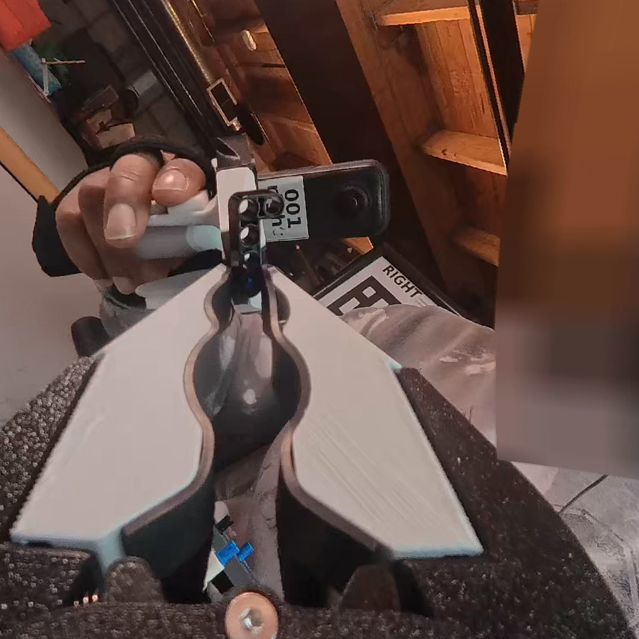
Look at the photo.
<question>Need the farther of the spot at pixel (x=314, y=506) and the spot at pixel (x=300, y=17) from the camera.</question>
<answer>The spot at pixel (x=300, y=17).</answer>
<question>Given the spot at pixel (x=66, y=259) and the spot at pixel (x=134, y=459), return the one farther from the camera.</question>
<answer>The spot at pixel (x=66, y=259).</answer>
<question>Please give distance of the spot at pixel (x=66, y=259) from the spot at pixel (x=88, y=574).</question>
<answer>218 mm.</answer>
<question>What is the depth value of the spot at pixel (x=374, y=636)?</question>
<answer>52 mm.</answer>
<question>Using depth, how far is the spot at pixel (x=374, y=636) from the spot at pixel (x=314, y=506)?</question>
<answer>20 mm.</answer>
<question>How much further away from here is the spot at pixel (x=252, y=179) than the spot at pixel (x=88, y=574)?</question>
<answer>133 mm.</answer>
